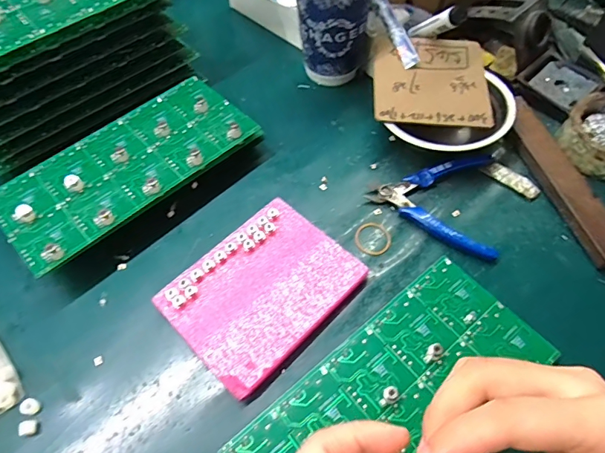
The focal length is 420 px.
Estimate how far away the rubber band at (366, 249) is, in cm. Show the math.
Edge pixels: (354, 239), (391, 239)
Real span ≈ 3.3 cm
Span in pixels = 391 - 354 = 37 px
Distance = focal length × real span / span in pixels = 420 × 3.3 / 37 = 37.5 cm
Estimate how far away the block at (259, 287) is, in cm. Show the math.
Edge pixels: (197, 357), (324, 232)
Real span ≈ 14.5 cm
Span in pixels = √((324 - 197)² + (357 - 232)²) = 178 px
Distance = focal length × real span / span in pixels = 420 × 14.5 / 178 = 34.2 cm
